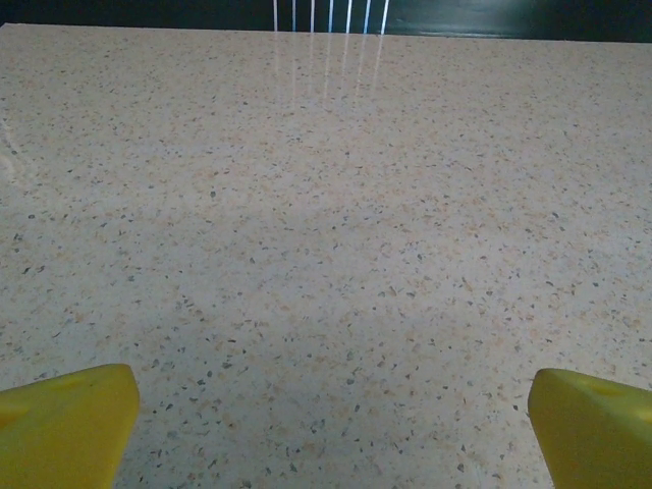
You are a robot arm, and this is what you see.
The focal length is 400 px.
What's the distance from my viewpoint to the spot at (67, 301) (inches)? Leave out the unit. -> 7.3
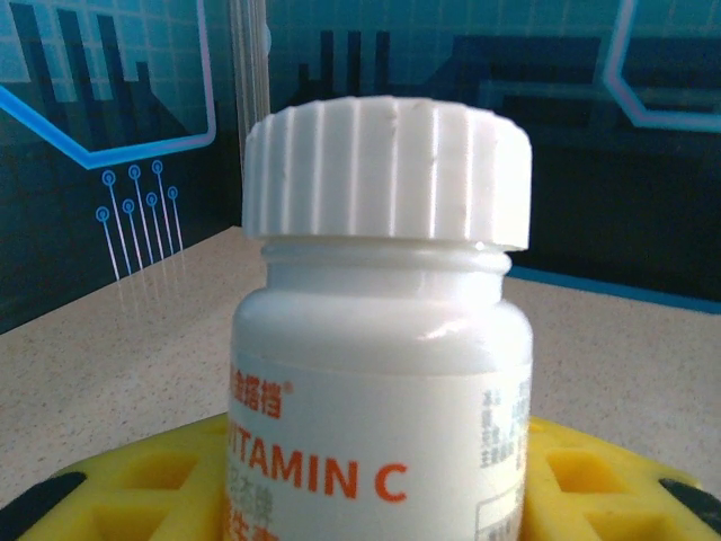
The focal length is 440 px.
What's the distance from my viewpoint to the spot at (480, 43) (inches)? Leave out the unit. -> 21.9
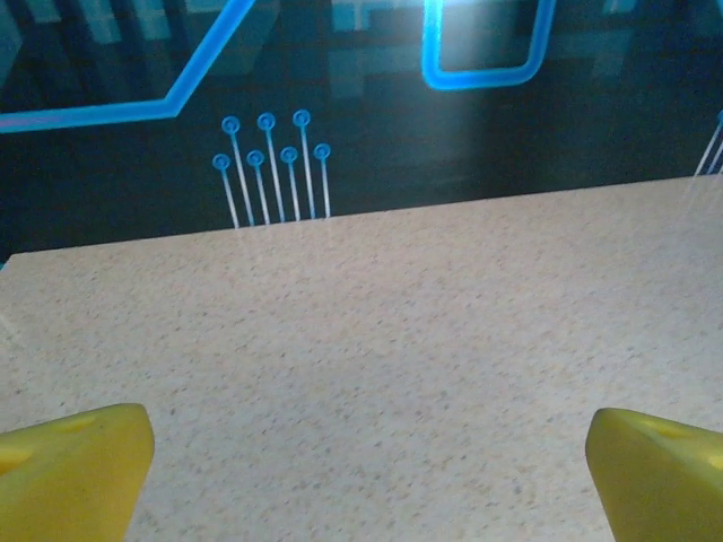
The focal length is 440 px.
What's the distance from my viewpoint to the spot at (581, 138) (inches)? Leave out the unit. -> 20.8
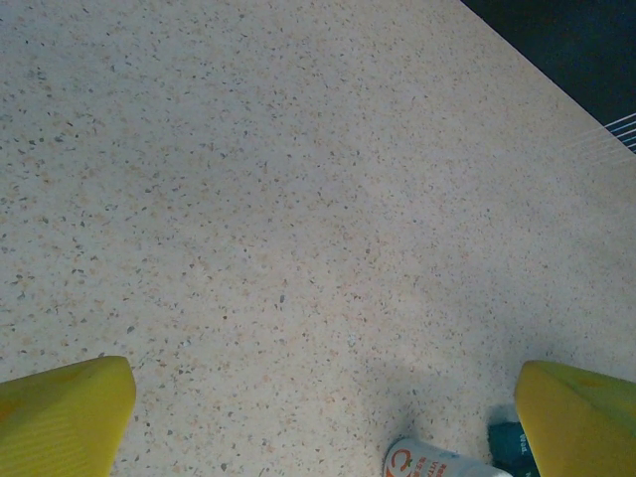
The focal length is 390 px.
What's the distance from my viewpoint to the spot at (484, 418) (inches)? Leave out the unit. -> 13.4
